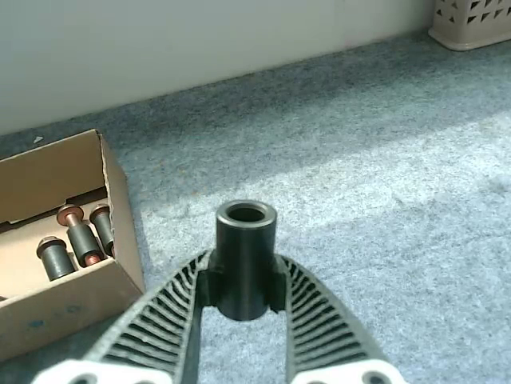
Query: Who is nearer to the camera, the dark sleeve at 245,256 or the perforated basket at 475,19?
Result: The dark sleeve
